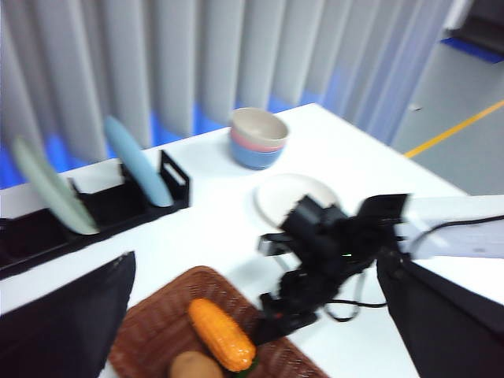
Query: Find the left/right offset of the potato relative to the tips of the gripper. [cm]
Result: left by 8.5 centimetres
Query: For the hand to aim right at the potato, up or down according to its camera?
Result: down
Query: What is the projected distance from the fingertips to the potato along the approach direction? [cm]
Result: about 23.8 centimetres
